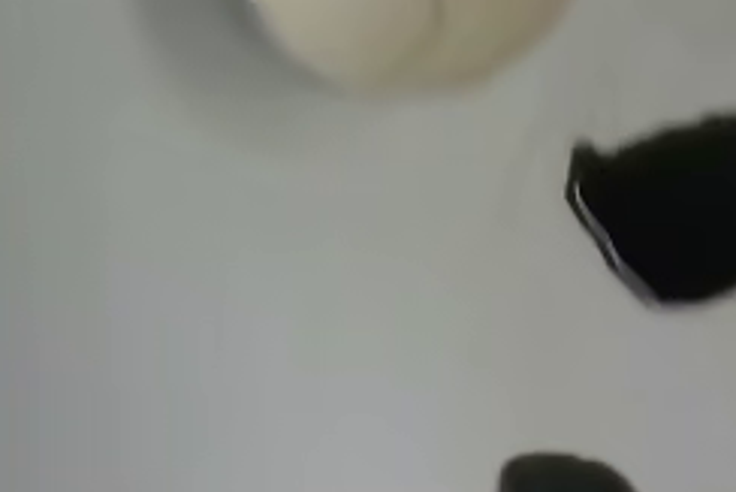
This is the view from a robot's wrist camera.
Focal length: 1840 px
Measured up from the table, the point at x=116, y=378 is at 0.0 inches.
